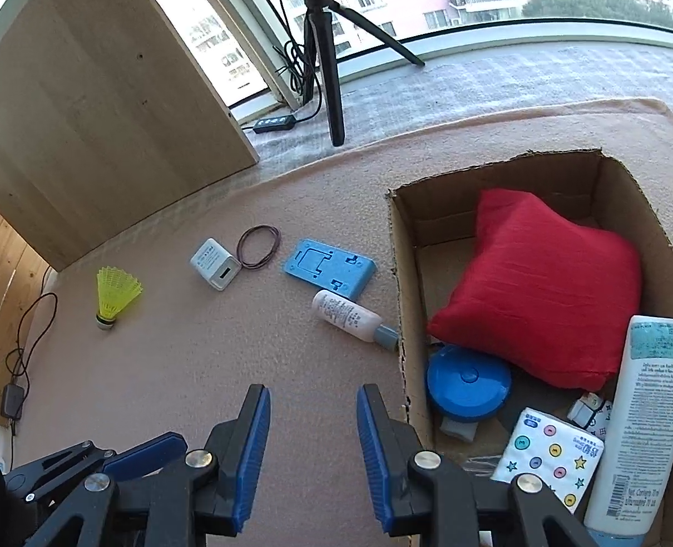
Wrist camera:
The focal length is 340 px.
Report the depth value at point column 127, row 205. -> 46.1 cm
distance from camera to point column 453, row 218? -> 23.4 cm
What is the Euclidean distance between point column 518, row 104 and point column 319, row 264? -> 28.6 cm
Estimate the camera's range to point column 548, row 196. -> 20.9 cm
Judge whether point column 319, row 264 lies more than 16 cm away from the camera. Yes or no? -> Yes
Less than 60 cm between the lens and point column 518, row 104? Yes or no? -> Yes
